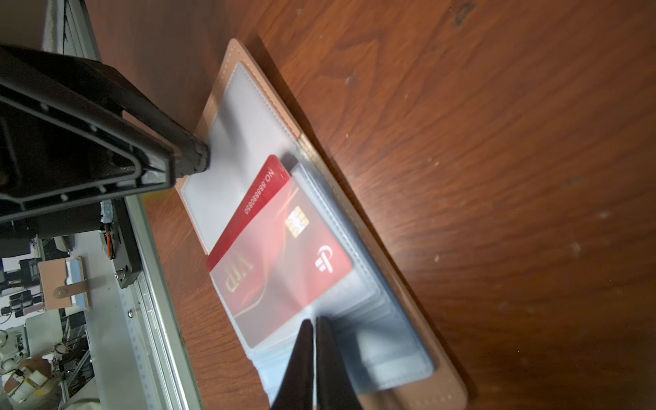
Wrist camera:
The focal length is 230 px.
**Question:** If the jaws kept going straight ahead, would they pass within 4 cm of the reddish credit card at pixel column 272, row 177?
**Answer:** No

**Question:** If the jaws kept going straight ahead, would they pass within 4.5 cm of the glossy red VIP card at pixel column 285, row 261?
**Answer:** Yes

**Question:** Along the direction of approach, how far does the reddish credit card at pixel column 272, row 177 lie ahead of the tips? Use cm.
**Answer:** 3.2 cm

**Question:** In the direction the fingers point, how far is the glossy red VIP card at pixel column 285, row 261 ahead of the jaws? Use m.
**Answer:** 0.019 m

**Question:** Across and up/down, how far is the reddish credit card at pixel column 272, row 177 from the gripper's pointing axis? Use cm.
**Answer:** 2.2 cm left / 5.2 cm up

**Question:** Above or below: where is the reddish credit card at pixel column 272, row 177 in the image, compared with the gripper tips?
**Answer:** Above

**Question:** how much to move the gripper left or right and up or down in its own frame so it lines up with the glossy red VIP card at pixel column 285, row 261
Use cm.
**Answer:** 1.6 cm left / 2.0 cm up

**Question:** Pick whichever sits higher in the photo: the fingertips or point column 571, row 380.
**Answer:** The fingertips

